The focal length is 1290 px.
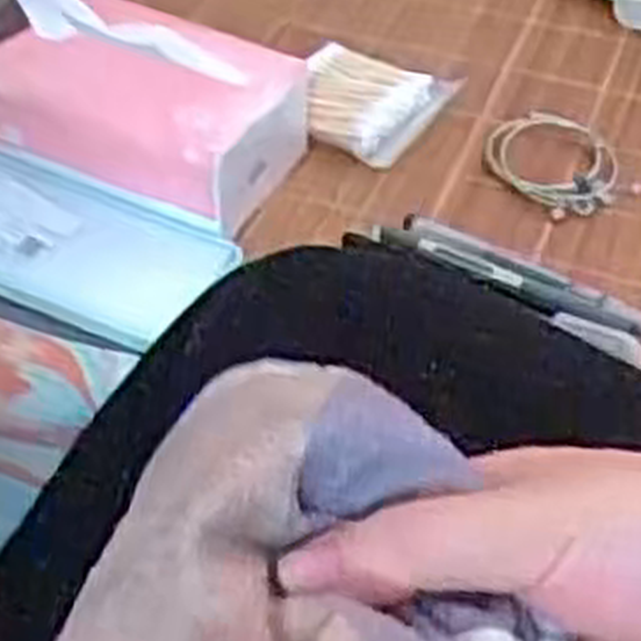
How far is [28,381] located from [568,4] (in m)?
0.426

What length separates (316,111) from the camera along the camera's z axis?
0.716 meters

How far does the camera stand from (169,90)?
0.614 m

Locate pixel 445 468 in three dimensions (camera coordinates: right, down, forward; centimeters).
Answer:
(2.8, 3.3, 29.0)

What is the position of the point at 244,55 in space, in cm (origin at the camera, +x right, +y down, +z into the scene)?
(-3.8, -13.4, 64.4)

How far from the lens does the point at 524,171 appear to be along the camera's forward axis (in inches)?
27.87

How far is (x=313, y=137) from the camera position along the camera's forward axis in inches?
27.96

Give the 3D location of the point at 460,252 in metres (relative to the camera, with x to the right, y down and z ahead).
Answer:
(0.069, -0.034, 0.634)

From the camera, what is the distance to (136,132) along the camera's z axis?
2.068ft

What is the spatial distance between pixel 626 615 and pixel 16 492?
0.479 metres

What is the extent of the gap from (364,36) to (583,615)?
0.564m

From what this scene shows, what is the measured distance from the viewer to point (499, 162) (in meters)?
0.700

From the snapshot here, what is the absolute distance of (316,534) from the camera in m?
0.279

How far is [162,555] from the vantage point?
26.0cm

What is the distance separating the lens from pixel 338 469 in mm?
280

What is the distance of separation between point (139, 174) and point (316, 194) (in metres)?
0.095
